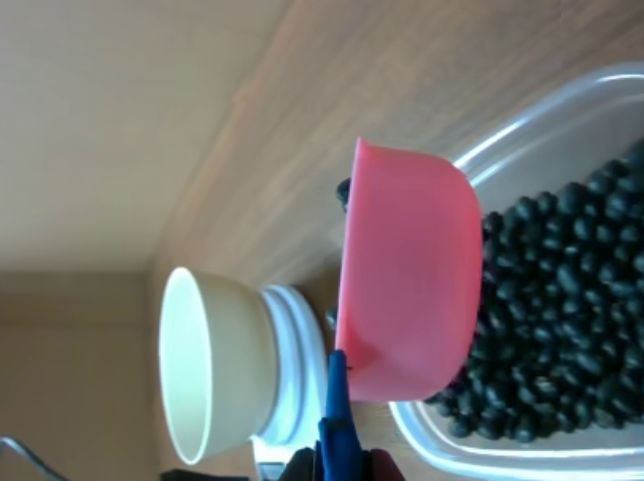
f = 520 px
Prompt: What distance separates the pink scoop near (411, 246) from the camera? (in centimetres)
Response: Roughly 13.6 centimetres

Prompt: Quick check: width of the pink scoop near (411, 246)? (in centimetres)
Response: Roughly 3.7 centimetres

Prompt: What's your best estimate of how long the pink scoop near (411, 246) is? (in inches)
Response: Roughly 2.7 inches

